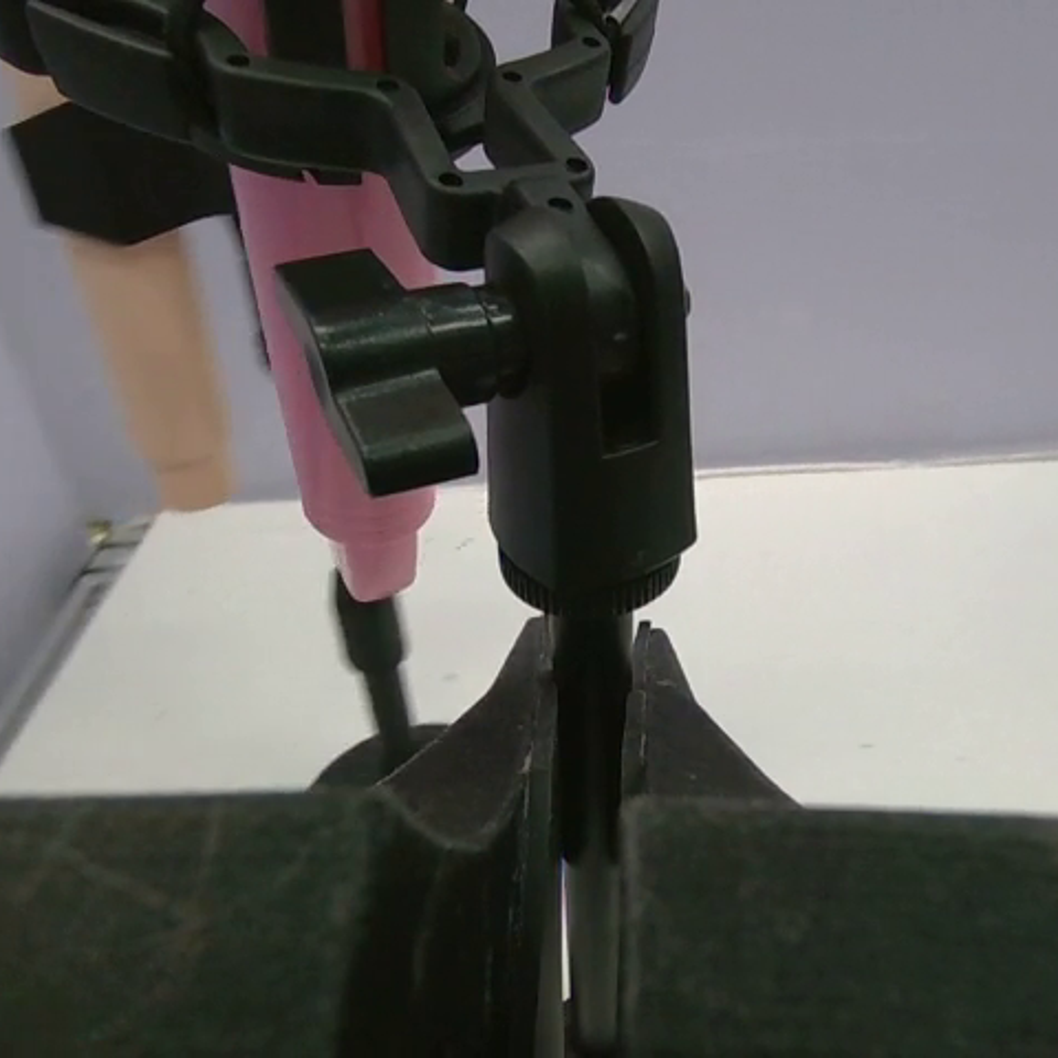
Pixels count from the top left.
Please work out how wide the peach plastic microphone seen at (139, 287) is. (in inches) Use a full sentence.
The peach plastic microphone seen at (139, 287) is roughly 1.1 in across.
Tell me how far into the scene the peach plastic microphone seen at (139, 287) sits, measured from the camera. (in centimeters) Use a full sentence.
The z-distance from the camera to the peach plastic microphone seen at (139, 287) is 23.9 cm.
